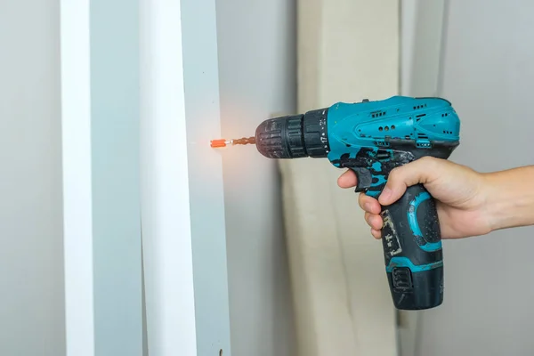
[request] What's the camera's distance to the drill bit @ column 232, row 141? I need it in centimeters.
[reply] 66.5 cm
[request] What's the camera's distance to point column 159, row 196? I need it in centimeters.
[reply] 60.7 cm
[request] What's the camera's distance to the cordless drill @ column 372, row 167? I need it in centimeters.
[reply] 68.0 cm
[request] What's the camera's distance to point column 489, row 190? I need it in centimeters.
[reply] 72.9 cm
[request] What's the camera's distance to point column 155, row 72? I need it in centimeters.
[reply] 60.1 cm
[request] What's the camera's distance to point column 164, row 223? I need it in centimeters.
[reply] 60.9 cm
